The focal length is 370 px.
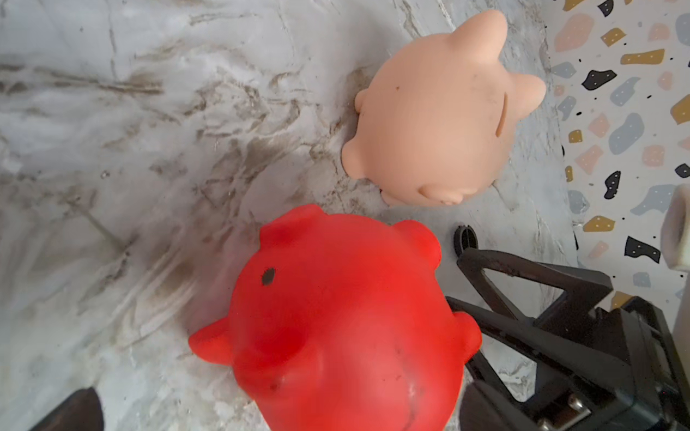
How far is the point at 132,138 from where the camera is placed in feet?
0.559

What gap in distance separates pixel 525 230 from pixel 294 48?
15.40 inches

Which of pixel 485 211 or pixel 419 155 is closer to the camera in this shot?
pixel 419 155

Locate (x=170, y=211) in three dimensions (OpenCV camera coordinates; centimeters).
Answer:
(-9.3, -0.2, 18.2)

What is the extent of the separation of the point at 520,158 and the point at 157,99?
486 millimetres

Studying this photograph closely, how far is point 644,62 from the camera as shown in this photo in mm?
653

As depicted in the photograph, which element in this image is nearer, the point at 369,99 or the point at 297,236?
the point at 297,236

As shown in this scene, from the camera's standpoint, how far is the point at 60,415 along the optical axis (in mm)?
72

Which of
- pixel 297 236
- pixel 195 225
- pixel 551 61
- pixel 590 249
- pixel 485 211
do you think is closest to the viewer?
pixel 297 236

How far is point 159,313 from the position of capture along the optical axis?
0.570 ft

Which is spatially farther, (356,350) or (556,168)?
(556,168)

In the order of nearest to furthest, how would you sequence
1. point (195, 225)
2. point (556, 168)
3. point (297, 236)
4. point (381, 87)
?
point (297, 236)
point (195, 225)
point (381, 87)
point (556, 168)

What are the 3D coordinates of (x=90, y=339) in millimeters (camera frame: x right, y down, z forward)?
(-114, 52, 150)

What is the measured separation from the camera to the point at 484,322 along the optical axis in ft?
0.690

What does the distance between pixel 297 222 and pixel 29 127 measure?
125mm

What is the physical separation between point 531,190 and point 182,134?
49.4 cm

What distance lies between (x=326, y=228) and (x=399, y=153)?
10.1 cm

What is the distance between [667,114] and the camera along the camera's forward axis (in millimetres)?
634

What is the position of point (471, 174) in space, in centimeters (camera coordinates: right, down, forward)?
(7.5, -2.5, 24.2)

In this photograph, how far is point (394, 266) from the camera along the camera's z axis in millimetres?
155

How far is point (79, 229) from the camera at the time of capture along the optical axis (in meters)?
0.150

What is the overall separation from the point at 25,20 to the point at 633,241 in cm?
78.1

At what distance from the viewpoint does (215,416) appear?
191 mm
